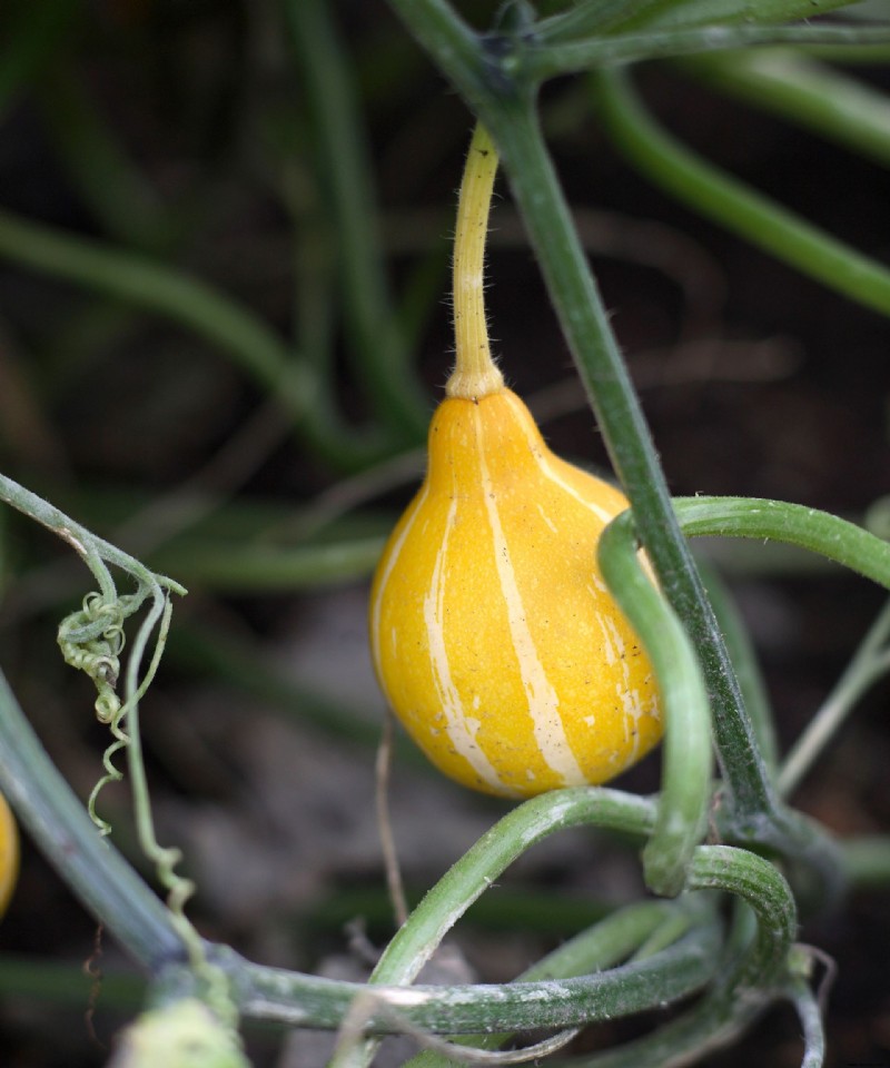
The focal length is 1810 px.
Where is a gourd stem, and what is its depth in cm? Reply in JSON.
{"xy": [470, 275], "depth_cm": 38.3}
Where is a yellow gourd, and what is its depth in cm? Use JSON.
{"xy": [504, 584], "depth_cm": 38.9}
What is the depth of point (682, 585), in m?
0.37
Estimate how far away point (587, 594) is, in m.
0.39
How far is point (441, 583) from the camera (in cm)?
39.5
